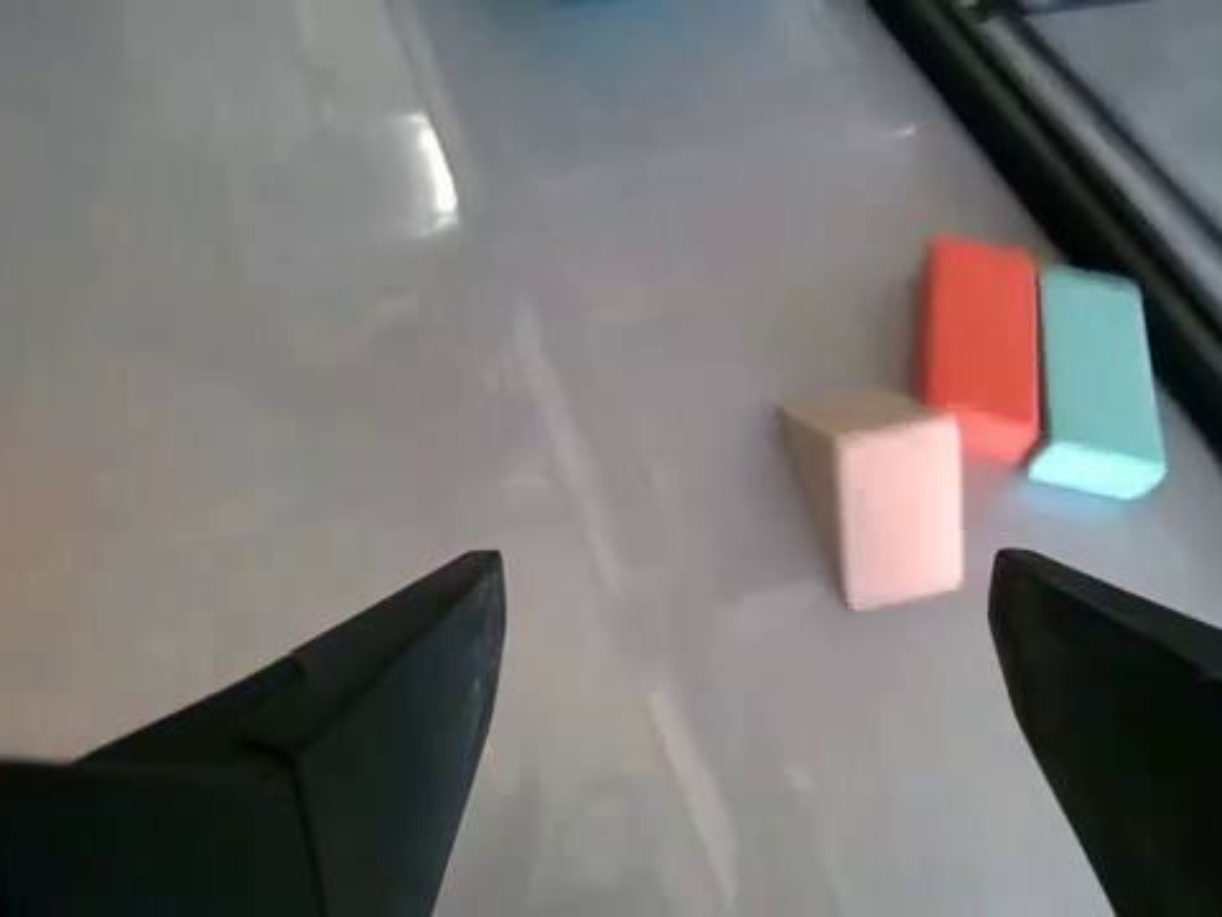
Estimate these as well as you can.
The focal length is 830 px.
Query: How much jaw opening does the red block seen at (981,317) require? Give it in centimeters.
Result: The real width of the red block seen at (981,317) is roughly 3.1cm.
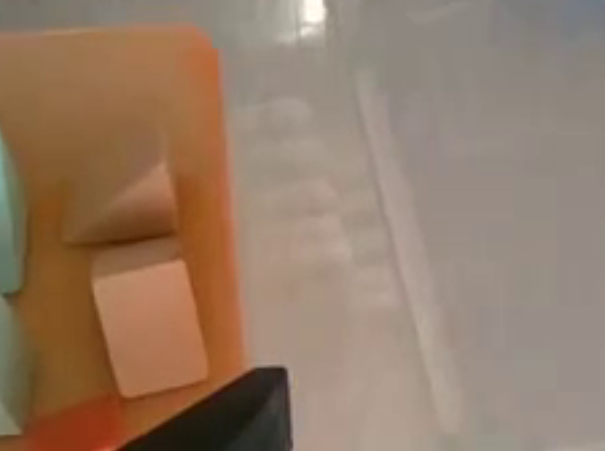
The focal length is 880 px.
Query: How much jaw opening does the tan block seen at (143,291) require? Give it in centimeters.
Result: The real width of the tan block seen at (143,291) is roughly 2.9cm.
